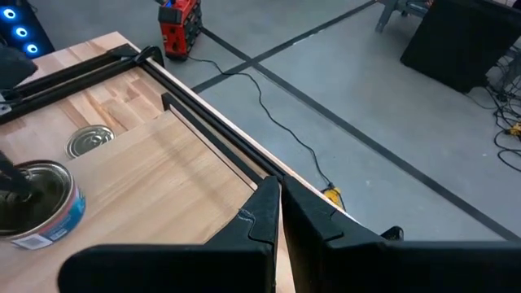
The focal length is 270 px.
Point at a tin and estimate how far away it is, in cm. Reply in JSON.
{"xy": [44, 219], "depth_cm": 25.2}
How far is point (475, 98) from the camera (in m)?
2.079
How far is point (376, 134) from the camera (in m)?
1.783
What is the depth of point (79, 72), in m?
0.650
